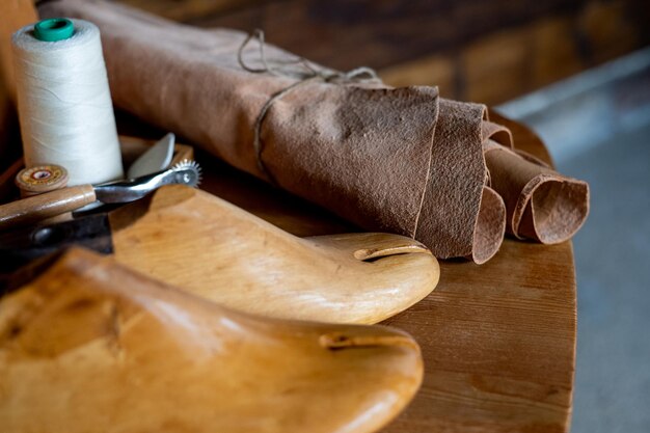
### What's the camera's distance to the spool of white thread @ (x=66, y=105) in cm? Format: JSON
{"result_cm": 88.2}

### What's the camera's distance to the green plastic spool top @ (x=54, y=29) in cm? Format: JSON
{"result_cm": 86.5}

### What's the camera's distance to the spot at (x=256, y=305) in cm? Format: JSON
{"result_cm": 72.3}

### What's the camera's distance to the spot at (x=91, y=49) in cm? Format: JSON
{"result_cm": 87.7}

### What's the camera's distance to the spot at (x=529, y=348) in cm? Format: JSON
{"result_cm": 76.6}

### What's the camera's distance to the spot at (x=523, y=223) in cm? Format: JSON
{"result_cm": 86.6}

